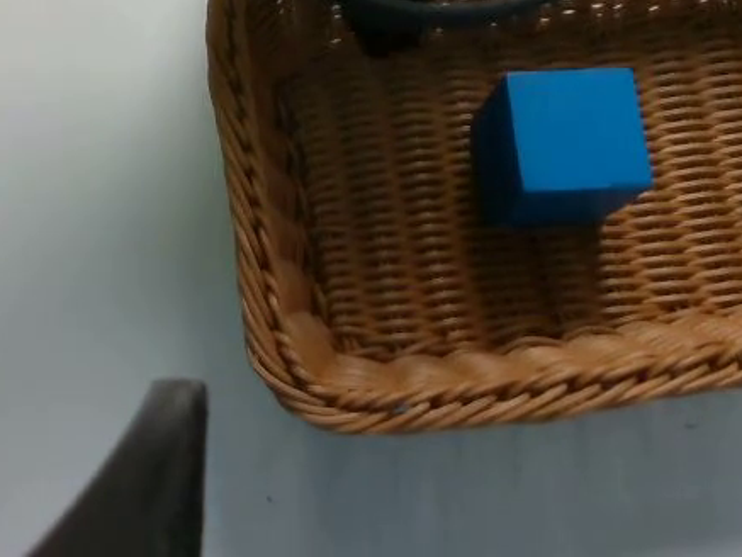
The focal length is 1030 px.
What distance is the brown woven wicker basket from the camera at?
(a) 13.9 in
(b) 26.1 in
a
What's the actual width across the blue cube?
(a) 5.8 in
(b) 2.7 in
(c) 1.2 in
b
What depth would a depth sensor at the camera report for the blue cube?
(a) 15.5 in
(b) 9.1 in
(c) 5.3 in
a
